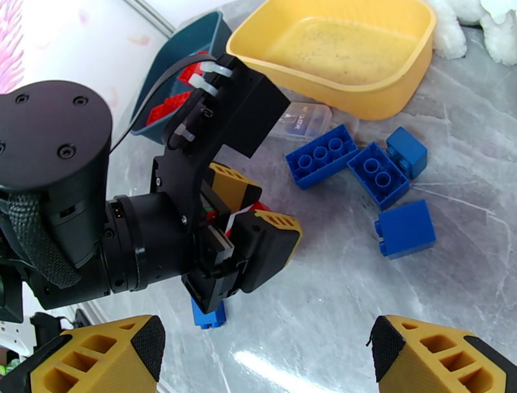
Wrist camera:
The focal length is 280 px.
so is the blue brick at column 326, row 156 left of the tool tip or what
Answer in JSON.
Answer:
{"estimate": false}
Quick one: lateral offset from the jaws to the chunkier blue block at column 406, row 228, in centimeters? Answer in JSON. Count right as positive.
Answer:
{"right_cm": 9.8}
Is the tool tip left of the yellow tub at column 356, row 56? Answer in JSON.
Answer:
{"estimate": true}
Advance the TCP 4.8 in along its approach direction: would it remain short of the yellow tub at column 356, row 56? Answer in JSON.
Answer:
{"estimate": true}
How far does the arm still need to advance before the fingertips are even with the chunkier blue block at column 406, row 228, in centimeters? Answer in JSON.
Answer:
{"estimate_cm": 8.6}
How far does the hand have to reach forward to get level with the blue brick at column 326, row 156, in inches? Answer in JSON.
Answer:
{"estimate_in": 6.6}
